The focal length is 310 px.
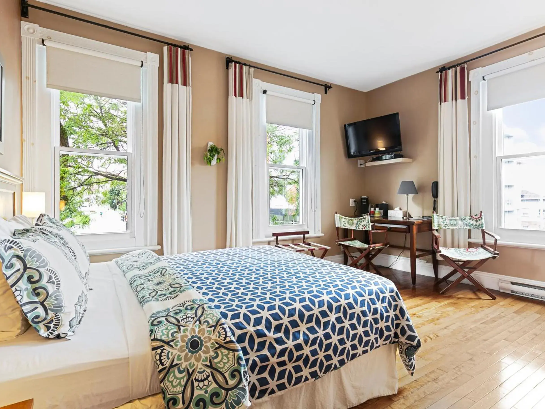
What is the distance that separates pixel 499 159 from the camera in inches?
144

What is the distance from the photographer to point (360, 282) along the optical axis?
1.66 metres

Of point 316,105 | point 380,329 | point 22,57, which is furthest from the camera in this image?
point 316,105

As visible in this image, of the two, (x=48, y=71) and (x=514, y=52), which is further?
(x=514, y=52)

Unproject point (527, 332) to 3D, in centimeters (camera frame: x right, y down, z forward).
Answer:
(200, 101, 252)

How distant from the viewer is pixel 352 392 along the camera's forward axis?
155 centimetres

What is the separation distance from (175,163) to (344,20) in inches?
87.9

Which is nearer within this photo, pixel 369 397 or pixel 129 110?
pixel 369 397

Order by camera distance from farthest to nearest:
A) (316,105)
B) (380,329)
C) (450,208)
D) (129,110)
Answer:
(316,105) → (450,208) → (129,110) → (380,329)

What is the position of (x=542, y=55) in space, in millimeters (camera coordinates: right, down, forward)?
(2760, -1529, 3288)

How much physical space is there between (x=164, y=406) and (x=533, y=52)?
14.7ft

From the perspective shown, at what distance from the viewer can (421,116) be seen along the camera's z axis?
14.3ft

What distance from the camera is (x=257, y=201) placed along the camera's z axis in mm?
4031

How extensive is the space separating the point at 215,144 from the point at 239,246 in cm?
124

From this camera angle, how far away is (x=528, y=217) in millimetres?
3500

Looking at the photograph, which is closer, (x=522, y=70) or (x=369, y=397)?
(x=369, y=397)

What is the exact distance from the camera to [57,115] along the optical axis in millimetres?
2889

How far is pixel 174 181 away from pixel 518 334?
330 cm

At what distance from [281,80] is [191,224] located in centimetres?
231

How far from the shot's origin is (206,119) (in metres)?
3.64

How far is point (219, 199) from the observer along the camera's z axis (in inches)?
147

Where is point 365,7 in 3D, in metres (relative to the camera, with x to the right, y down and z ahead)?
(0.86, -1.81, 2.91)

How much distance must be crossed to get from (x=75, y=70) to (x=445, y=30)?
3705mm
